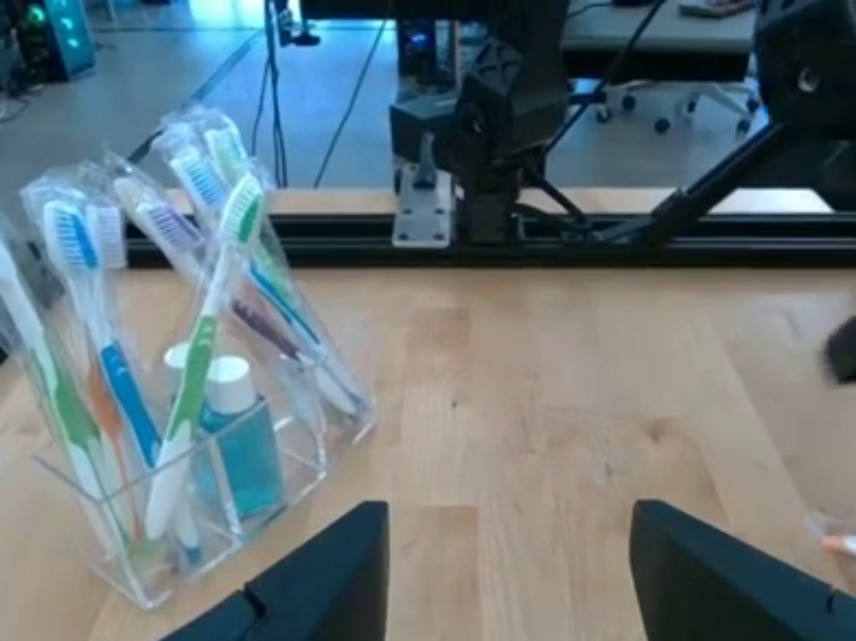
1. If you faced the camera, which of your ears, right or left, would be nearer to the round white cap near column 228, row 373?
right
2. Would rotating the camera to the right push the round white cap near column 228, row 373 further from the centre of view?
yes
